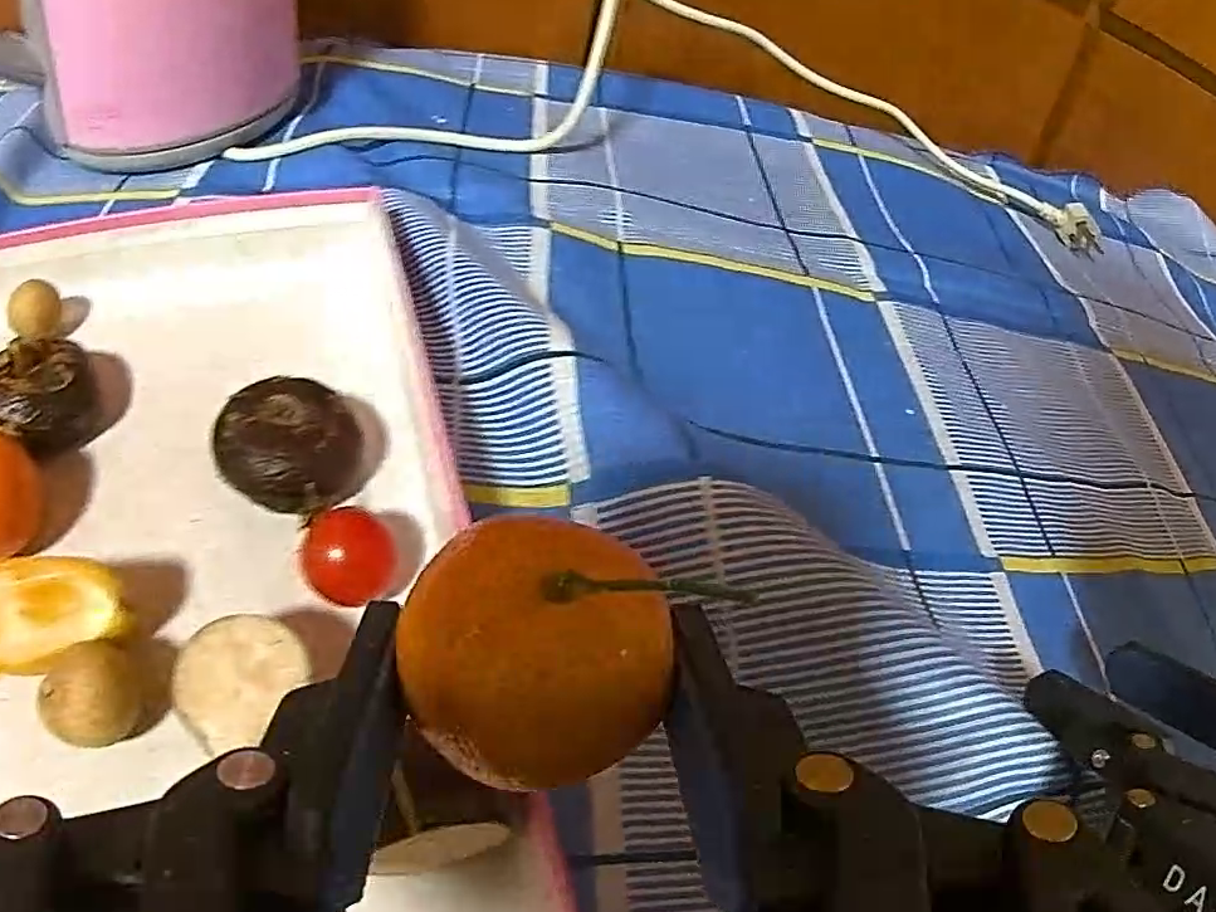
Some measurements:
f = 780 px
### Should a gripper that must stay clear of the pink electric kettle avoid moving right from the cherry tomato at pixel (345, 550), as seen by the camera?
no

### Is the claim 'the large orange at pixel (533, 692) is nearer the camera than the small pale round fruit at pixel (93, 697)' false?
no

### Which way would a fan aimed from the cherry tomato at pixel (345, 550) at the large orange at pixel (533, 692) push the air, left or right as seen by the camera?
right

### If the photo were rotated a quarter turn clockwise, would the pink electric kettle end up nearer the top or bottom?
top

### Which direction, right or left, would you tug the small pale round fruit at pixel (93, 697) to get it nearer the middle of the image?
right

